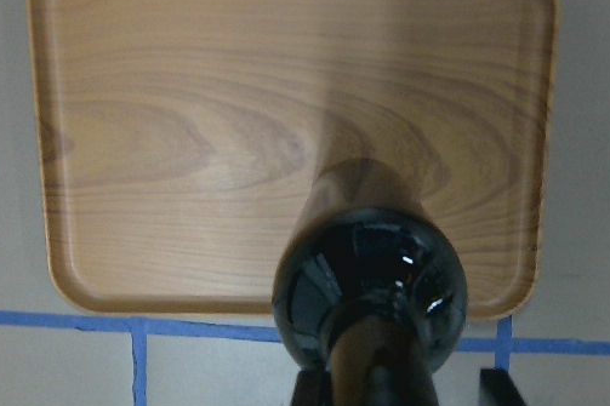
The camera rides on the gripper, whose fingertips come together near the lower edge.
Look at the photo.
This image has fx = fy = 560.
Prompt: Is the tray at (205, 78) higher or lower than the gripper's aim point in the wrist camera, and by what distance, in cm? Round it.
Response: 11 centimeters up.

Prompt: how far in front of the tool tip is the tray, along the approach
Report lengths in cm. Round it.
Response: 19 centimeters.

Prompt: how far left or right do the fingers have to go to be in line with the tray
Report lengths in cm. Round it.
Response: 11 centimeters left.

